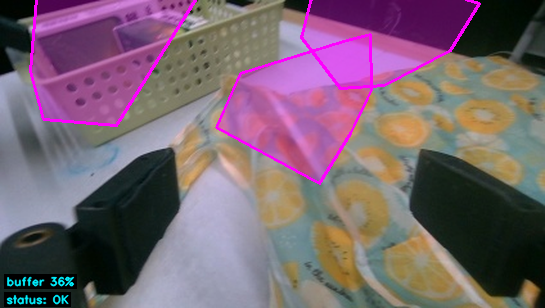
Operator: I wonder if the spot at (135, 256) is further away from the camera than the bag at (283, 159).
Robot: No
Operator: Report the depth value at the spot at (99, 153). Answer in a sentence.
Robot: The spot at (99, 153) is at a depth of 11.0 in.
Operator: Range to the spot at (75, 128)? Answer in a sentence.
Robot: The scene depth at the spot at (75, 128) is 12.3 in.
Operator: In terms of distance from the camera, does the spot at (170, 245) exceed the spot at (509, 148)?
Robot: No
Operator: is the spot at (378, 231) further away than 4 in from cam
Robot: Yes
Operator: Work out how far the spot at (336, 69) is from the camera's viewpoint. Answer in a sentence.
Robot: From where the picture was taken, the spot at (336, 69) is about 14.4 in away.
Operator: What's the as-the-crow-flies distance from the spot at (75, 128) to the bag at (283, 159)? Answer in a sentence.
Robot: Between the spot at (75, 128) and the bag at (283, 159), the distance is 9.8 in.
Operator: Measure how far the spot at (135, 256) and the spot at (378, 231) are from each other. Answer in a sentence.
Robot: The estimated distance from the spot at (378, 231) to the spot at (135, 256) is 6.7 in.
